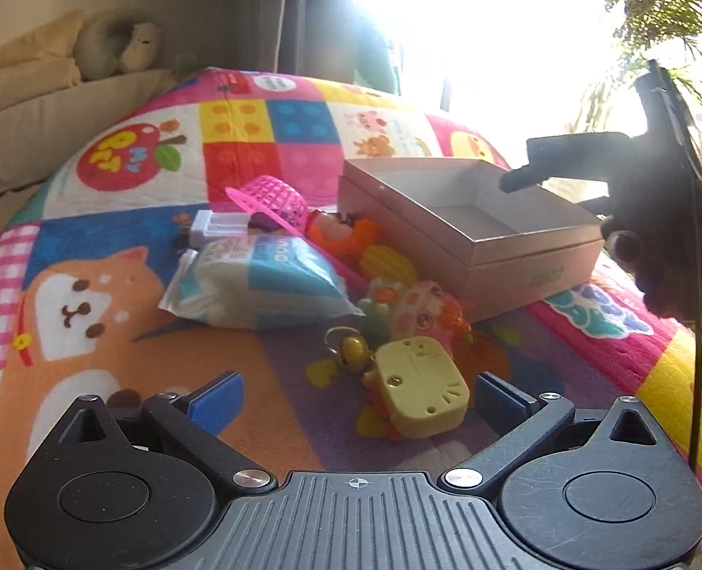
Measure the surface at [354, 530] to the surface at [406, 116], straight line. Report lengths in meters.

0.651 m

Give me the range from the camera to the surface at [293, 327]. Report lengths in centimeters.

23.8 cm

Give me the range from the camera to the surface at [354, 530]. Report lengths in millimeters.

48 mm

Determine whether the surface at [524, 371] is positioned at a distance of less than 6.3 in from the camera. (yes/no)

no

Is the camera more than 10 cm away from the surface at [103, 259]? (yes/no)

yes

